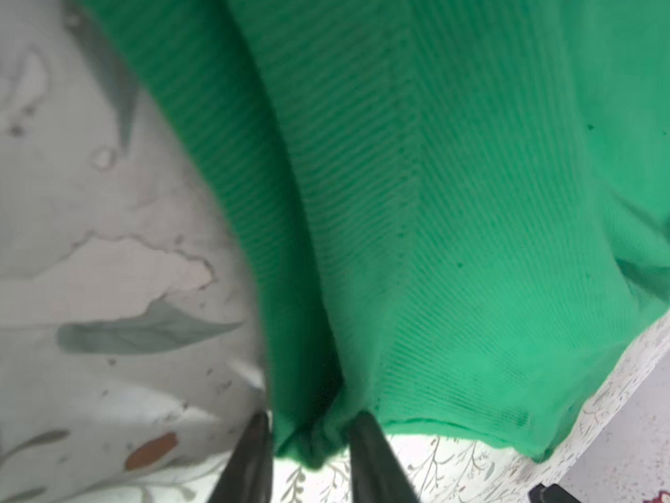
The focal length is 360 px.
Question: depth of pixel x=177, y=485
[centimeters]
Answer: Around 8.5cm.

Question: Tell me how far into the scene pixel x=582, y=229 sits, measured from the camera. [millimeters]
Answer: 99mm, roughly.

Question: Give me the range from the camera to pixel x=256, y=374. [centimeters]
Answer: The camera is 8.2cm from pixel x=256, y=374.

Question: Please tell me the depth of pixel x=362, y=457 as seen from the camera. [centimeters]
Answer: About 7.9cm from the camera.

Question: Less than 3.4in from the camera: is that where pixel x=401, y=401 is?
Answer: no

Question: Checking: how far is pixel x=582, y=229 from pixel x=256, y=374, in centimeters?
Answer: Approximately 9.0cm.

